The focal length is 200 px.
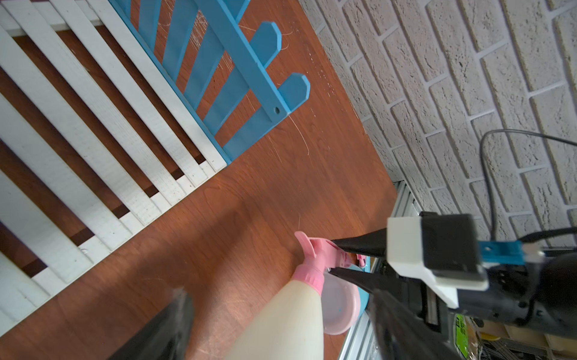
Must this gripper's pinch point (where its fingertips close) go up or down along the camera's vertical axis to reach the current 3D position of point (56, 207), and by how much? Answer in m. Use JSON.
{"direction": "up", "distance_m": 0.033}

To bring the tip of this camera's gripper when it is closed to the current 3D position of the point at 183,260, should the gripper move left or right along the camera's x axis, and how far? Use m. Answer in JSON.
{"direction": "left", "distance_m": 0.113}

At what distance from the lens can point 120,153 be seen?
0.689ft

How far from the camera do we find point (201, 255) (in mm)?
241

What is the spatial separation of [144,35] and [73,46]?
0.066m

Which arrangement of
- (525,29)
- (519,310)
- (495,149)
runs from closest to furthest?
(519,310) < (525,29) < (495,149)

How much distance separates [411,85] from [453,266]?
50.9cm

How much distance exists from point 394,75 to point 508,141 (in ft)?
0.927

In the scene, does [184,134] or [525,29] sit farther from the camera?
[525,29]

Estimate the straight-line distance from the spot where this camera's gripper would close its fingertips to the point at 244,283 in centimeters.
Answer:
19.0

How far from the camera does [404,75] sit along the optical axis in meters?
0.486

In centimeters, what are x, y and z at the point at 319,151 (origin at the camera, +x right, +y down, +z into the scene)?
(7.1, -6.6, 41.3)

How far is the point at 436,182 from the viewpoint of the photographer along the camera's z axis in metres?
0.582

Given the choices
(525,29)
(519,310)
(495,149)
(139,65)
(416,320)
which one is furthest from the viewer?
(495,149)

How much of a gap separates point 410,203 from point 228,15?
661 millimetres

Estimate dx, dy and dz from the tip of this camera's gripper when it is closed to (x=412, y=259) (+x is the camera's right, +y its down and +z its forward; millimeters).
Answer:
(81, -7, 32)

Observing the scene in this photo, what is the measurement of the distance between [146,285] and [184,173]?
0.114 metres

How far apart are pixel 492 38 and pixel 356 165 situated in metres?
0.324

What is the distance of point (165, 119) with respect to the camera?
245 millimetres

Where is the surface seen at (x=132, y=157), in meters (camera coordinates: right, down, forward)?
(-0.156, -0.028, 0.208)

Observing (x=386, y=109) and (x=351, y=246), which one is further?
(x=386, y=109)

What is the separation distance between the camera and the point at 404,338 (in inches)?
2.76

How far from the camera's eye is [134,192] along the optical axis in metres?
0.201

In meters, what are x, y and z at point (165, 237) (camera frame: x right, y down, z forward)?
(-0.130, 0.054, 0.223)

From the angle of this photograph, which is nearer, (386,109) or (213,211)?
(213,211)

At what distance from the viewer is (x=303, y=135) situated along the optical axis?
39.5 centimetres

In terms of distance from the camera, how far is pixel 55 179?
0.172m
